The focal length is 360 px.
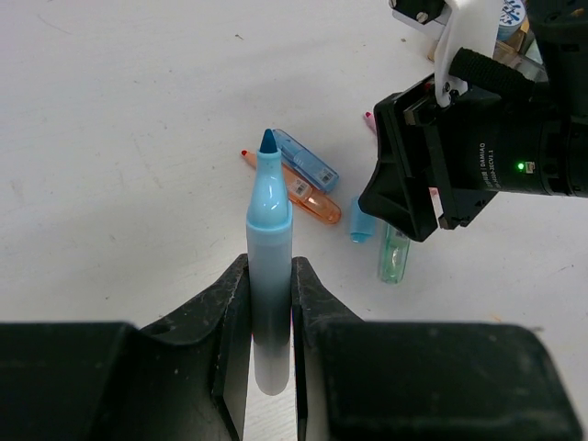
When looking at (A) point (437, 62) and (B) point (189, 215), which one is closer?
(A) point (437, 62)

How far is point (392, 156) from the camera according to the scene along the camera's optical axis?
240 millimetres

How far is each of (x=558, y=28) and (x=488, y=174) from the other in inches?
3.46

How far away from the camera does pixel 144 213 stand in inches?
12.95

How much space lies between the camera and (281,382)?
0.141 meters

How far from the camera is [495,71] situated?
188mm

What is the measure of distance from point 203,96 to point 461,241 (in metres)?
0.312

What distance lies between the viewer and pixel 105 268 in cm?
30.9

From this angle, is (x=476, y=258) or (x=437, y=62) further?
(x=476, y=258)

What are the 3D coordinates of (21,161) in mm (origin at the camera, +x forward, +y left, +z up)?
(322, 240, 57)

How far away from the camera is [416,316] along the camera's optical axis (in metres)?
0.348

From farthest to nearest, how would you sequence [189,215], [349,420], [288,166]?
1. [288,166]
2. [189,215]
3. [349,420]

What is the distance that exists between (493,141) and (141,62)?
0.342 meters

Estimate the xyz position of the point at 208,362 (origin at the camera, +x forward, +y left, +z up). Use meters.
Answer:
(0.059, 0.013, -0.023)

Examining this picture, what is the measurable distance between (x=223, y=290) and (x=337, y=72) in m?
0.376

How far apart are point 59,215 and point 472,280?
401mm

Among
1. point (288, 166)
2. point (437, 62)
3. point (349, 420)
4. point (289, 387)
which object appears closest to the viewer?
point (349, 420)

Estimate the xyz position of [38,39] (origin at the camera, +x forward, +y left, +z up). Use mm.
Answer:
(359, 251, 185)

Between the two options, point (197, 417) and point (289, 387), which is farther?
point (289, 387)

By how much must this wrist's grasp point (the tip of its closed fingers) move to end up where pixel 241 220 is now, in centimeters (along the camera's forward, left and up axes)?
(19.4, 3.8, 2.0)

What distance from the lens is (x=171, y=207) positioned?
1.100ft

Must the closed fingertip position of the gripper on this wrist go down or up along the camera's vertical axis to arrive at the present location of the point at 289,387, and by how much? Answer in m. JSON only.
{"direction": "down", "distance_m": 0.123}

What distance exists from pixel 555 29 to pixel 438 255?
0.266 meters

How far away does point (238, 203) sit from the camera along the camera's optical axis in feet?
1.141

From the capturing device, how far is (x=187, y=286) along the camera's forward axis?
31.8cm

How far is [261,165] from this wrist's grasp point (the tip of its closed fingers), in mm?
56

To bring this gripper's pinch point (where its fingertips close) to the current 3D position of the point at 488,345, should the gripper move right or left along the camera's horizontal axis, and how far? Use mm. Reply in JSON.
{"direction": "right", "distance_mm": 24}
